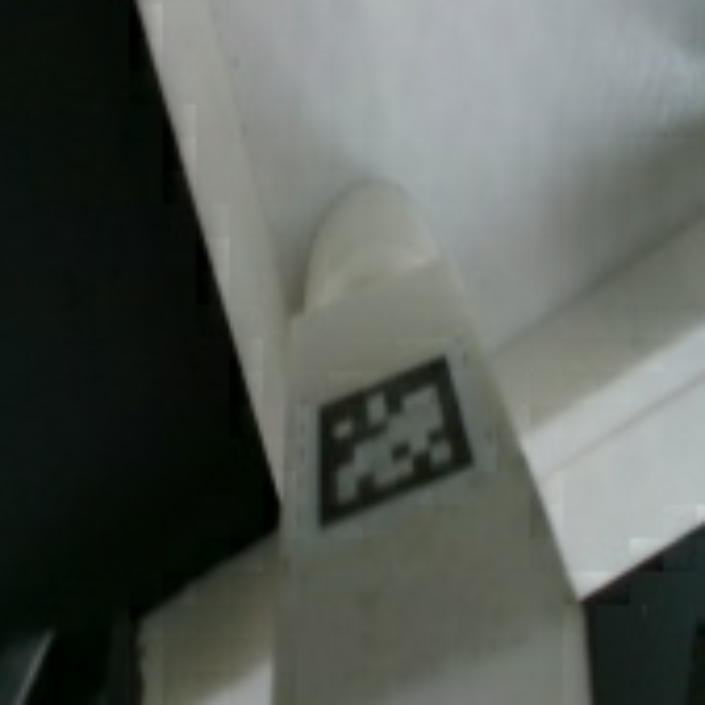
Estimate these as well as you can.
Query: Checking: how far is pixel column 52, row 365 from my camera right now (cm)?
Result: 16.1 cm
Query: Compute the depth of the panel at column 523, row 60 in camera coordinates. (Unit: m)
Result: 0.145 m
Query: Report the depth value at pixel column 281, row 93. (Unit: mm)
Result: 144 mm
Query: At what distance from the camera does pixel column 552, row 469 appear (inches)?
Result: 5.5 in
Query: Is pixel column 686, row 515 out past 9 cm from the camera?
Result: yep
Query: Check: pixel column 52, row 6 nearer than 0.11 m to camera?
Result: nope
